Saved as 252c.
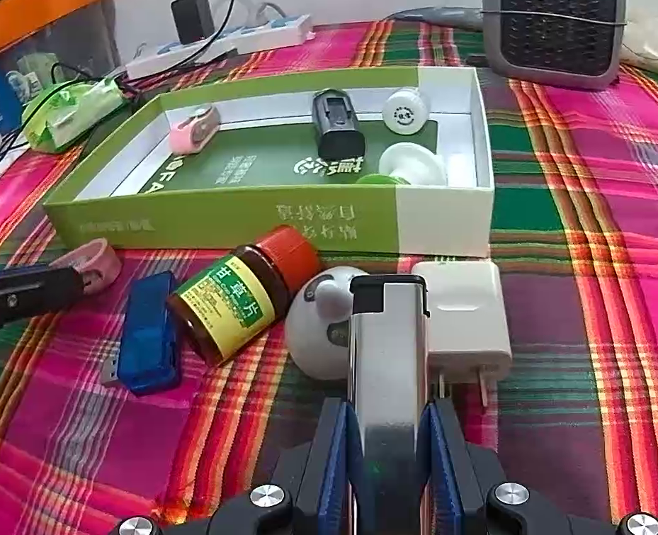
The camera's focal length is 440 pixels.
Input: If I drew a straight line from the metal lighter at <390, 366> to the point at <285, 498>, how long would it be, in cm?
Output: 5.1 centimetres
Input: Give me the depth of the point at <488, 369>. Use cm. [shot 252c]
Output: 12.8 centimetres
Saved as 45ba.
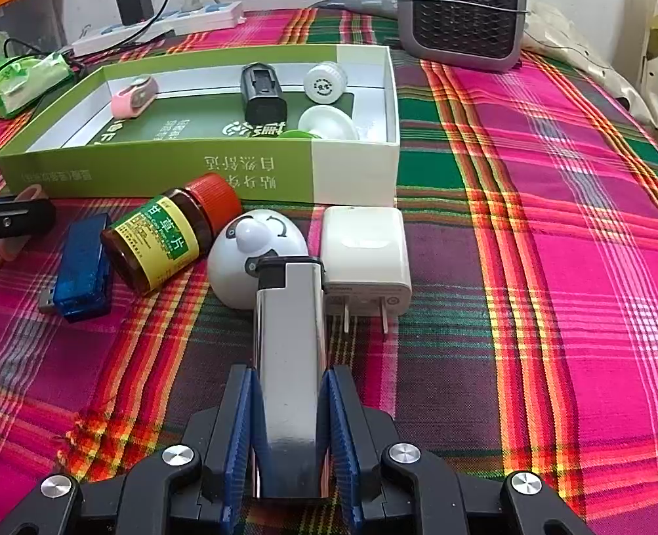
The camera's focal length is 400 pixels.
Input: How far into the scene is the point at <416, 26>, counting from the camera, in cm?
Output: 30.4 centimetres
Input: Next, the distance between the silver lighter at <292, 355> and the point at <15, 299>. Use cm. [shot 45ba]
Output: 14.5 centimetres
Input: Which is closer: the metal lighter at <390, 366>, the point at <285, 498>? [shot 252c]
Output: The point at <285, 498>
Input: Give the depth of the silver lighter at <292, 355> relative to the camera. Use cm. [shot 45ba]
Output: 11.5 centimetres
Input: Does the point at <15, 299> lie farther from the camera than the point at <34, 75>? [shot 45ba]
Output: No
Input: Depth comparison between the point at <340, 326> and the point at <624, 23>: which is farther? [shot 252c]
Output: The point at <624, 23>
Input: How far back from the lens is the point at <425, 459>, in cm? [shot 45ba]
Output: 7.7 centimetres
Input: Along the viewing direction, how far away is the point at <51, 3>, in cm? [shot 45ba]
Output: 48.4 centimetres
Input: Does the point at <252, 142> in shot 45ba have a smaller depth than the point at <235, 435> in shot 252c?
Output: No
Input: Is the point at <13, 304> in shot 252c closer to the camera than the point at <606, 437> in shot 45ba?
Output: No
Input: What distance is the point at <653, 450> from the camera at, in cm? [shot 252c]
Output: 10.2 centimetres
